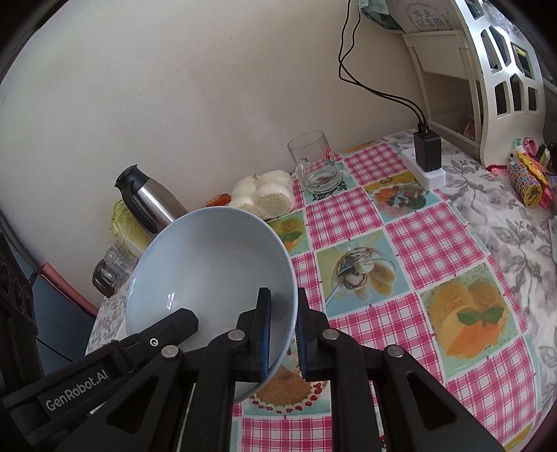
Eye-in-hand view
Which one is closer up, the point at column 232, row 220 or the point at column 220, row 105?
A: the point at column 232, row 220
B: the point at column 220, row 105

A

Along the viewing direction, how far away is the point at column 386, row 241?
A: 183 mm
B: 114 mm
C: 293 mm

C

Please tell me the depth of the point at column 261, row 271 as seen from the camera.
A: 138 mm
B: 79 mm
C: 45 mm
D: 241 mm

A

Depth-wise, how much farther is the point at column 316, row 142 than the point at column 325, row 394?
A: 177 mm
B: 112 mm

A

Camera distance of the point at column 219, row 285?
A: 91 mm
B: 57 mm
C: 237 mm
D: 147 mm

D

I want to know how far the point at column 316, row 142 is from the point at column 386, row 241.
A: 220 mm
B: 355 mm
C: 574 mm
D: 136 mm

A

